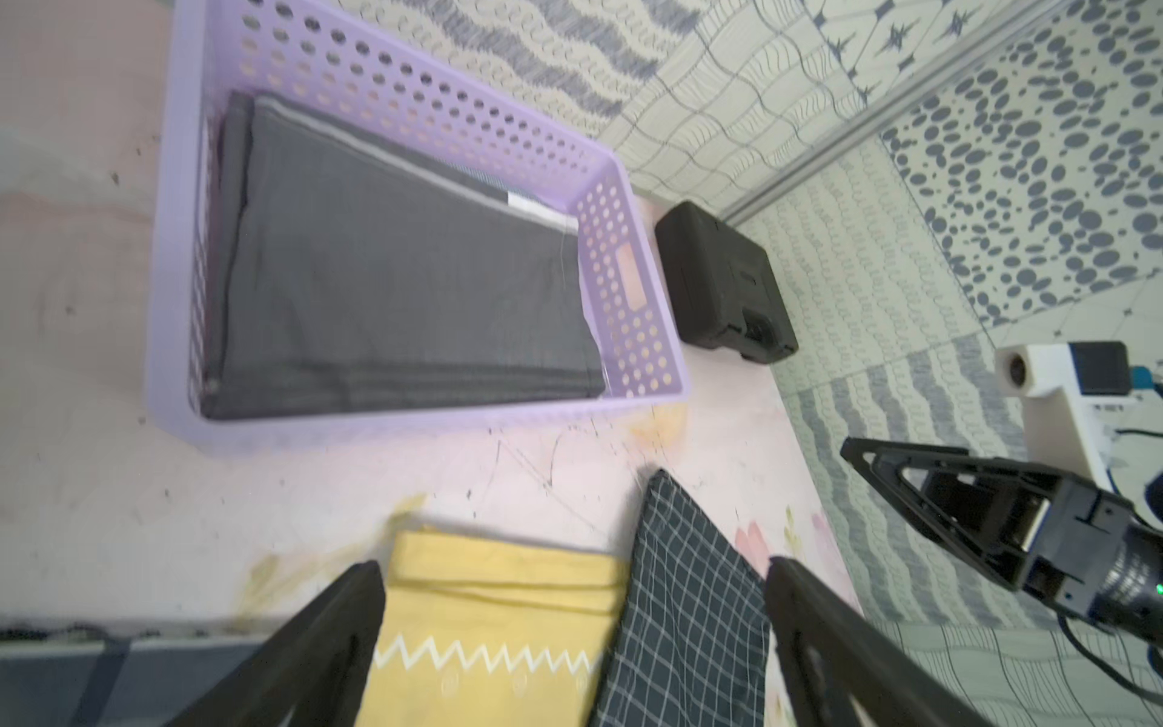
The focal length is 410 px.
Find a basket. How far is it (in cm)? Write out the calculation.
Location: (296, 49)
Opposite edges: (154, 226), (642, 226)
Apparent span = 642 − 154 = 488 px
Physical span ≈ 34.1 cm
Distance from the camera = focal length × physical span / apparent span = 410 × 34.1 / 488 = 28.6 cm
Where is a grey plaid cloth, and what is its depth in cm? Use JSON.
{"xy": [688, 660], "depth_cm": 33.5}
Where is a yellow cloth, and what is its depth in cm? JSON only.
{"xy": [498, 614], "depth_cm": 24.8}
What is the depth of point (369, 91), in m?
0.295
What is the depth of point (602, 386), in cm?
35.5
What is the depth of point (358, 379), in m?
0.237
